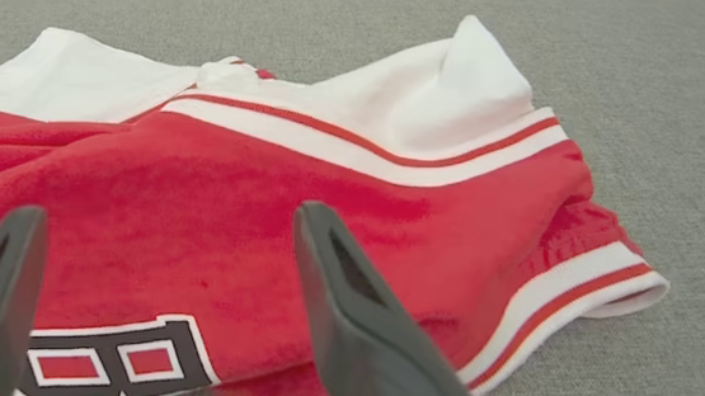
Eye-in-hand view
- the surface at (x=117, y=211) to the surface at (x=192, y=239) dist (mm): 26
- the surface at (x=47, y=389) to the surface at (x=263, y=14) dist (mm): 270
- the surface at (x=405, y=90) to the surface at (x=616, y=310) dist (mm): 102
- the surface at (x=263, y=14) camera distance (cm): 37.7
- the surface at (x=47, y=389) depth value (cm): 16.9
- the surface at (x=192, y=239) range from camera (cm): 19.3
